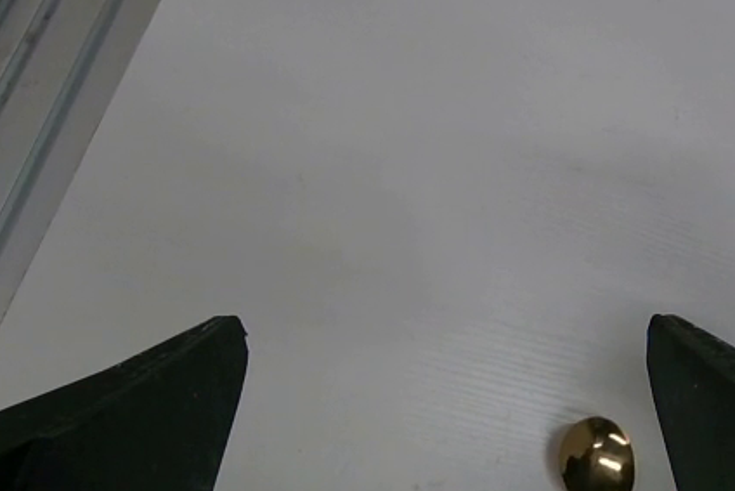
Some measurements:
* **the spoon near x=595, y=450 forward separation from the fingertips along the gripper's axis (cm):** 5
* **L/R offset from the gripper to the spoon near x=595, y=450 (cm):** 7 to the right
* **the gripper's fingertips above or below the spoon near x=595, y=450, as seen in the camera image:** above
